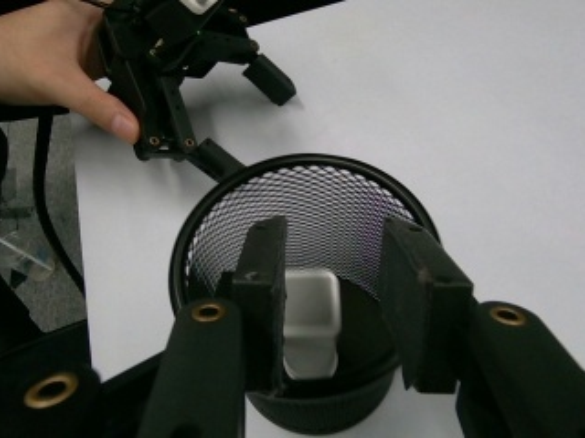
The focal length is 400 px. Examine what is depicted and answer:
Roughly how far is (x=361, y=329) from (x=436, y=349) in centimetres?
14.4

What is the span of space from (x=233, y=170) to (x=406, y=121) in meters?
0.140

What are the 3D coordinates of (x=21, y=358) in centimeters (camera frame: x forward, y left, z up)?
(36.2, 24.9, -12.8)

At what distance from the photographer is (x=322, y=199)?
175mm

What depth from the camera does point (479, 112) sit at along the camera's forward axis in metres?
0.301

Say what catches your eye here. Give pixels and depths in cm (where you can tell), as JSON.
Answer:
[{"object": "block", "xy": [309, 320]}, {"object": "cup", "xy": [309, 208], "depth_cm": 18.1}]

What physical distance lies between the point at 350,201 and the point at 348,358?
8.5 centimetres

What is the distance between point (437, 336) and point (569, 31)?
1.313 ft

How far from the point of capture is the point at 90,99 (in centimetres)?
24.1

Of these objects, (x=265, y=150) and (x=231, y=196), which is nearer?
(x=231, y=196)

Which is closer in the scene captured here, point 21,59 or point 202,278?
point 202,278

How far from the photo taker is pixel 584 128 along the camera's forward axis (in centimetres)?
28.2

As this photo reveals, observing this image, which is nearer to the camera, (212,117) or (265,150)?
(265,150)

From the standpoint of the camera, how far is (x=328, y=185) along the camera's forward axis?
0.168m

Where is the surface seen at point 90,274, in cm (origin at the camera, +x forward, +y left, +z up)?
(25.3, 12.9, -3.6)

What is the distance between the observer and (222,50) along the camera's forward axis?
0.283 meters

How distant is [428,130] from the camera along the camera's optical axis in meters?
0.295

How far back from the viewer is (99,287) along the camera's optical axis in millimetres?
247
